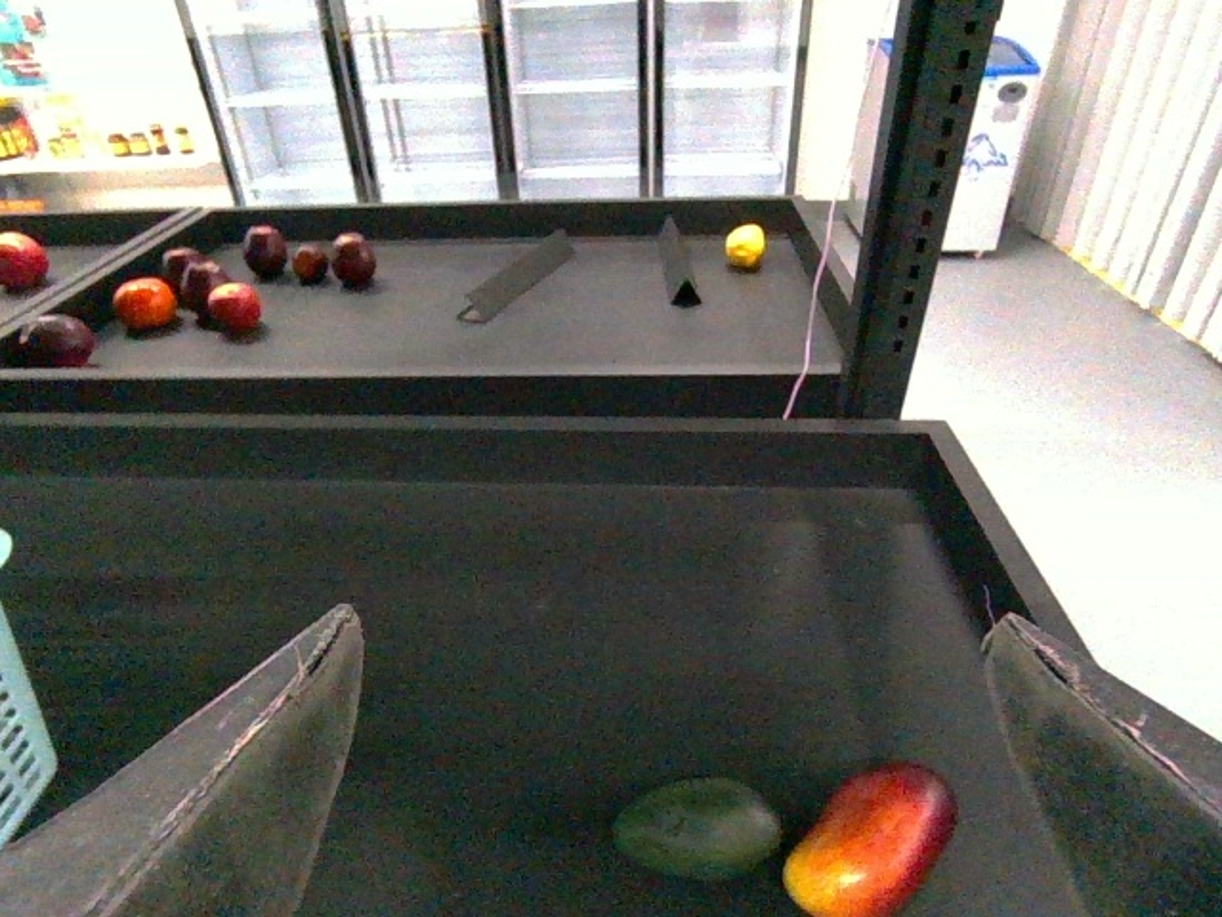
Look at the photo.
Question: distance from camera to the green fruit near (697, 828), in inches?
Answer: around 17.4 in

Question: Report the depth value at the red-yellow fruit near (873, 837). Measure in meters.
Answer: around 0.428 m

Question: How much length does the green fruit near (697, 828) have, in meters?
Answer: around 0.100 m

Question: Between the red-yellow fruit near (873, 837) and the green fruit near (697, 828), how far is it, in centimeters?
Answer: around 9.9 cm

